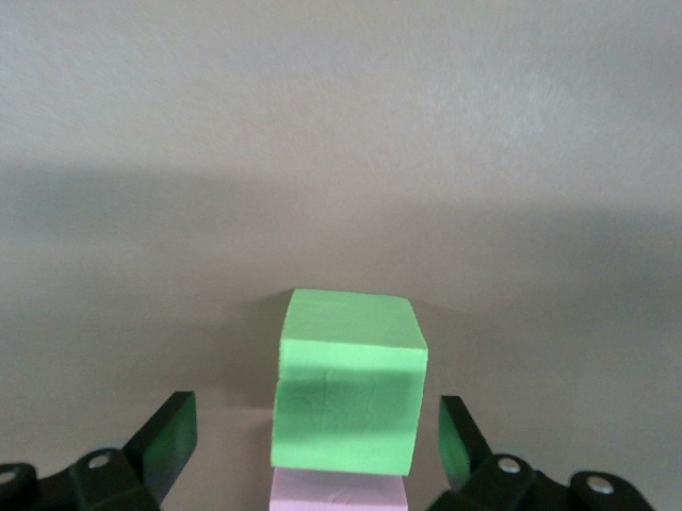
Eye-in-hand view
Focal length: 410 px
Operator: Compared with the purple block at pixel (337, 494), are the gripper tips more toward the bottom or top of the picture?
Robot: top
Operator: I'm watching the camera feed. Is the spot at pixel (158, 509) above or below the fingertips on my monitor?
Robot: below
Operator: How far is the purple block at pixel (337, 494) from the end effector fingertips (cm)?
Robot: 3.3
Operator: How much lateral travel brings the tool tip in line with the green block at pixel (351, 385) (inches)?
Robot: right by 0.5
